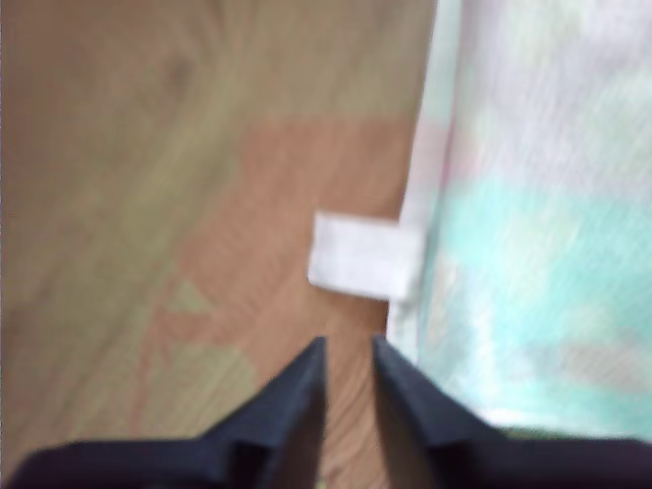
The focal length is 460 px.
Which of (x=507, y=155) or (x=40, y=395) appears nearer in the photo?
(x=507, y=155)

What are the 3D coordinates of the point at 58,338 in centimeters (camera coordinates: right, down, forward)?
(-13.6, 4.4, 23.0)

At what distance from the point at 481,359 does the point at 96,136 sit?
207 mm

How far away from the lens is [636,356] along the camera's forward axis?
6.64 inches

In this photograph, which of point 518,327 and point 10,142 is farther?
point 10,142

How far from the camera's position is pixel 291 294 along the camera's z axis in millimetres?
205

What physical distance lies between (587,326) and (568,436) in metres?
0.04

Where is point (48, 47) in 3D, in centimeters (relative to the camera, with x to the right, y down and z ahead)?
(-14.8, -10.5, 23.9)

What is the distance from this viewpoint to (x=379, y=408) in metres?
0.12

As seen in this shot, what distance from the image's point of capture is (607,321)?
0.17m

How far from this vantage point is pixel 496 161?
0.611ft

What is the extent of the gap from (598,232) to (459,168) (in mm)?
57

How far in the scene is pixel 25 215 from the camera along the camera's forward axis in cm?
23.8

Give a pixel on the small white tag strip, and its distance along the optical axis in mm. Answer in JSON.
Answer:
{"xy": [362, 255], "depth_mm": 193}

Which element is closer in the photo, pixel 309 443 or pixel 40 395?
pixel 309 443

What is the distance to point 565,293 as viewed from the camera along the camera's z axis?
0.17m

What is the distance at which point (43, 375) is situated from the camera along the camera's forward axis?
0.23m

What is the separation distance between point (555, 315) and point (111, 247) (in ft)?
0.66
